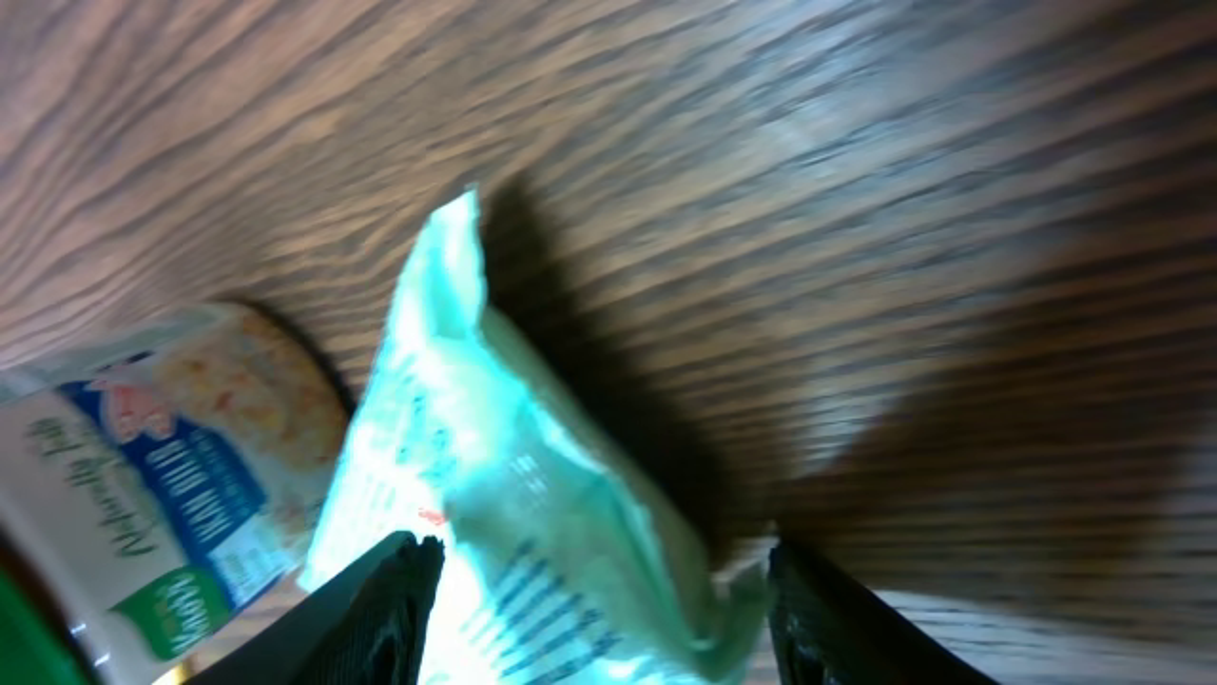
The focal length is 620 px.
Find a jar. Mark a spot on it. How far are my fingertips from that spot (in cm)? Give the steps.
Where the fingertips would meet: at (601, 566), depth ≈ 9.5 cm
Jar: at (175, 421), depth ≈ 11.4 cm
Forward = object depth − fingertip depth = 11.4 − 9.5 = 1.9 cm
Right of the fingertips ≈ -7.9 cm
Down from the fingertips ≈ -2.0 cm
Straight-line distance = √(forward² + right² + down²) = √(1.9² + (-7.9)² + (-2.0)²) = 8.4 cm
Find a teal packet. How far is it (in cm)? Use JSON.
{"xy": [580, 600], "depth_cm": 8.7}
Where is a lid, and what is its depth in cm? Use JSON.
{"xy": [35, 657], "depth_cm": 9.3}
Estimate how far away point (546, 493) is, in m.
0.089
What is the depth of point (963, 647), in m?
0.088
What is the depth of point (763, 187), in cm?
7.6
